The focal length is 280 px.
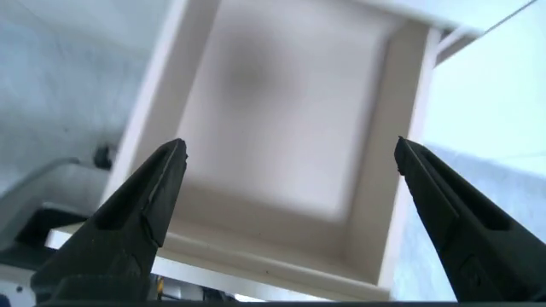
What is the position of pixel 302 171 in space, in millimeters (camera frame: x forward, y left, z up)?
(499, -55, -34)

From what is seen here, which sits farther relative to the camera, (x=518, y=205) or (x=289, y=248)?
(x=518, y=205)

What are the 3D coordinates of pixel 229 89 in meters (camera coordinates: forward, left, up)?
(0.505, 0.076, 0.116)

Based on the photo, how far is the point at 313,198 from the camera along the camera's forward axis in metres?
0.49

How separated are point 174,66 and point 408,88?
347 millimetres

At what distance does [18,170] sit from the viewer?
2.642 feet

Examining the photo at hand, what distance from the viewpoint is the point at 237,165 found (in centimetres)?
49.1

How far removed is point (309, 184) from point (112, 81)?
0.70m

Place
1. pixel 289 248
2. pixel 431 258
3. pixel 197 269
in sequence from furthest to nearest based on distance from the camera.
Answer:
1. pixel 431 258
2. pixel 289 248
3. pixel 197 269

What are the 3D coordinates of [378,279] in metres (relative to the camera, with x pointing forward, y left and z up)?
(0.358, -0.138, -0.164)

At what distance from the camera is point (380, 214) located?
1.305 ft

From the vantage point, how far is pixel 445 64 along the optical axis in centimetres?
40.6

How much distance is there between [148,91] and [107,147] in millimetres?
567

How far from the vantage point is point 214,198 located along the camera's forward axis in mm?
479

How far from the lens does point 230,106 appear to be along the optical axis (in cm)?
50.2

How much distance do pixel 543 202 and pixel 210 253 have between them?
3.448 feet

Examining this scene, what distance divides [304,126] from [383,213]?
0.20 meters

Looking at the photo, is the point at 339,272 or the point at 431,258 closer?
the point at 339,272

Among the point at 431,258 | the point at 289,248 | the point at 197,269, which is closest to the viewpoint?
the point at 197,269

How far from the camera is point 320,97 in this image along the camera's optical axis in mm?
515

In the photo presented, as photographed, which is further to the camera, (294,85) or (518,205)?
(518,205)

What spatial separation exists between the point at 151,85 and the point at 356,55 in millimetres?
370

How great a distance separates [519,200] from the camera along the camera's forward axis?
2.785ft
